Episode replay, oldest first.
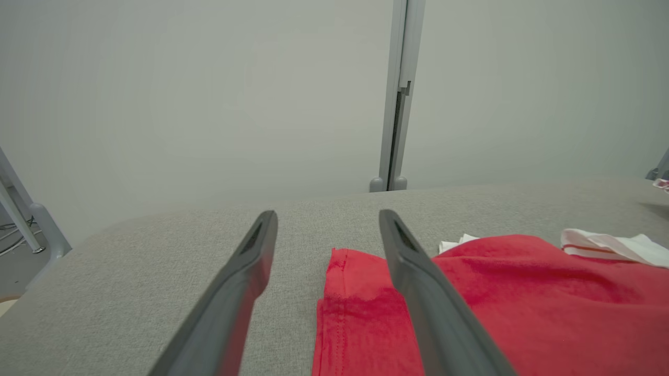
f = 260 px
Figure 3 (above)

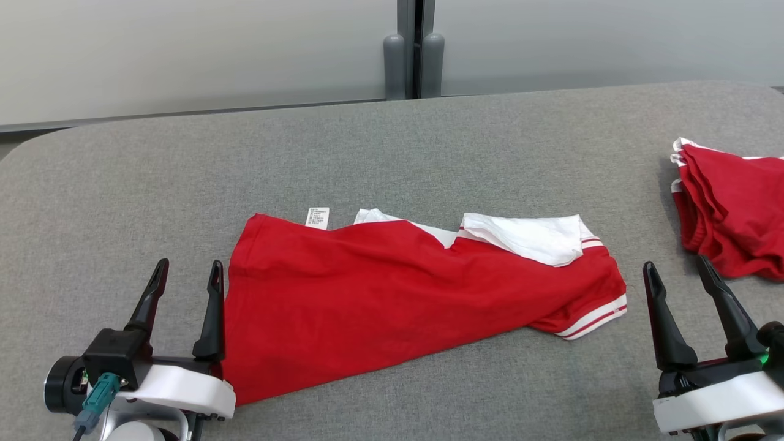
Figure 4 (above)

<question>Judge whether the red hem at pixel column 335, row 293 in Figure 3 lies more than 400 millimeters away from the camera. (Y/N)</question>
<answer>N</answer>
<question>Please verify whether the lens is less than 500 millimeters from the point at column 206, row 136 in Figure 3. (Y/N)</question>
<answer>N</answer>
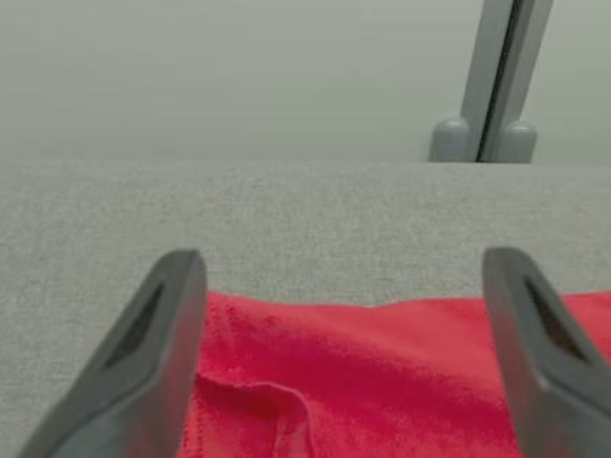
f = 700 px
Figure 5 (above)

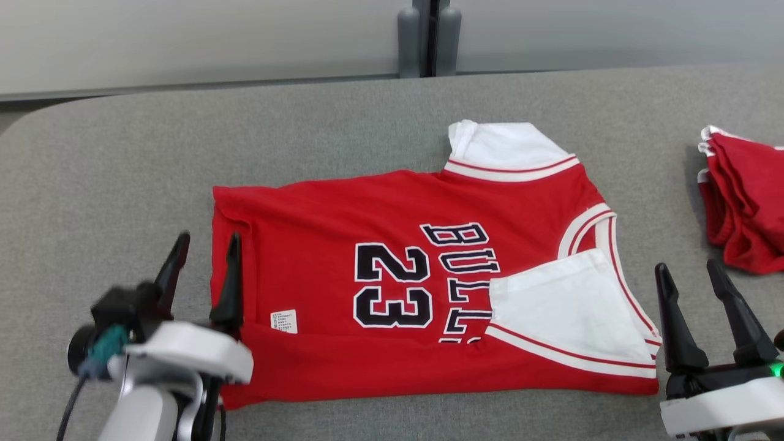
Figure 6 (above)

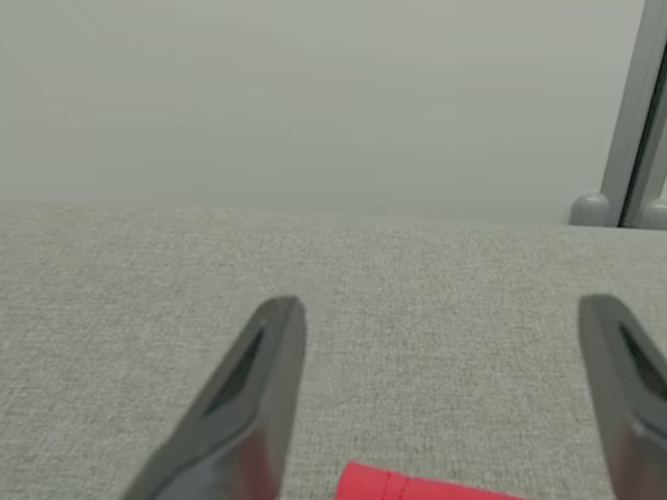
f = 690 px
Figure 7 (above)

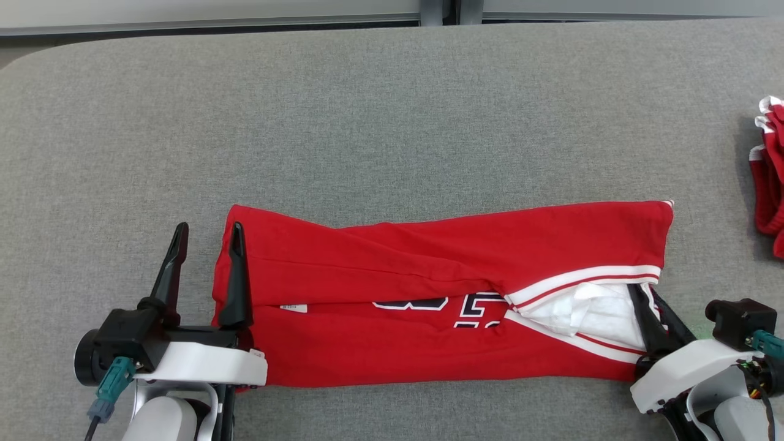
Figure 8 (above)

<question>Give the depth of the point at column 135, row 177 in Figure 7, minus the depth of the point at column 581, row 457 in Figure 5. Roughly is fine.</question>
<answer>672 millimeters</answer>
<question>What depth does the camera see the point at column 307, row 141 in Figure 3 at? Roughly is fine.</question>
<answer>687 millimeters</answer>
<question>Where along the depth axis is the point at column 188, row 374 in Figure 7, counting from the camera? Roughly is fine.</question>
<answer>261 millimeters</answer>
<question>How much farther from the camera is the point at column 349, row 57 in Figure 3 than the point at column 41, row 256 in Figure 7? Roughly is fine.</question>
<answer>255 millimeters</answer>
